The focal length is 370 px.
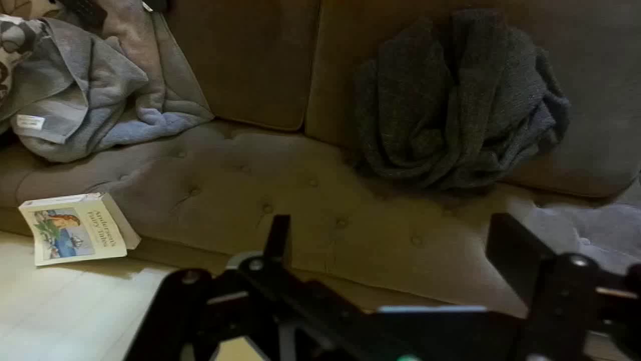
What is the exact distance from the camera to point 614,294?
4.36 inches

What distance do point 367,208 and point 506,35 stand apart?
41.3cm

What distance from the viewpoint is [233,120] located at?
0.959m

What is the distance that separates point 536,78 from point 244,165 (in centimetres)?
61.7

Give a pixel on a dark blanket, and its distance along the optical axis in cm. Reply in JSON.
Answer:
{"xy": [458, 106], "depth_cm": 66.3}

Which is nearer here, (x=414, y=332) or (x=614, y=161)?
(x=414, y=332)

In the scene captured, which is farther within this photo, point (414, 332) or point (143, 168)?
point (143, 168)

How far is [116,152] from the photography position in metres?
0.829

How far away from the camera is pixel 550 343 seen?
0.245 feet

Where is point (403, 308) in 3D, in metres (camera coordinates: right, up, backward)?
(0.157, -0.245, -0.717)

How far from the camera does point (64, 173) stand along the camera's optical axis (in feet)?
2.465

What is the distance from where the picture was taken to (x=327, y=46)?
2.623 feet

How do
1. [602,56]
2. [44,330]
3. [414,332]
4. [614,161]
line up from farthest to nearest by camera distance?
[614,161] > [602,56] > [44,330] > [414,332]

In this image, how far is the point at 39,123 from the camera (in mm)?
725

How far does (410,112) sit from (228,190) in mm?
413

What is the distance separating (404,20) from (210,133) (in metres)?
0.530

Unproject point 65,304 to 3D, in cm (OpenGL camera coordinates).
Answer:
(-46.3, -22.0, -66.2)

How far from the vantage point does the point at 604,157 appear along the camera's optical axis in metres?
0.797
